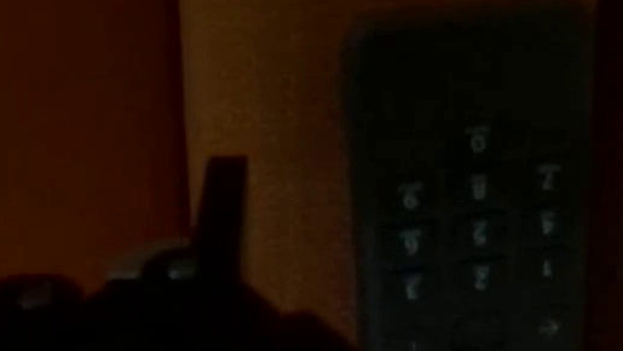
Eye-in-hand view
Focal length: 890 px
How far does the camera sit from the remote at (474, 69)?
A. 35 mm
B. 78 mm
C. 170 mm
C
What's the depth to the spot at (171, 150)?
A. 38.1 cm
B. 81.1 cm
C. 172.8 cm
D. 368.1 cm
A
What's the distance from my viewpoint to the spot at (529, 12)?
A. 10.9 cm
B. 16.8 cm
B
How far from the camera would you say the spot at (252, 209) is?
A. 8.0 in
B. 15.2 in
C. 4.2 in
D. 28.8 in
A
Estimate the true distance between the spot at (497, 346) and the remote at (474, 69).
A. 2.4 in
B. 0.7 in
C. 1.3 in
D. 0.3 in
A
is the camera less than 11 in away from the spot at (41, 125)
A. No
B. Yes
A
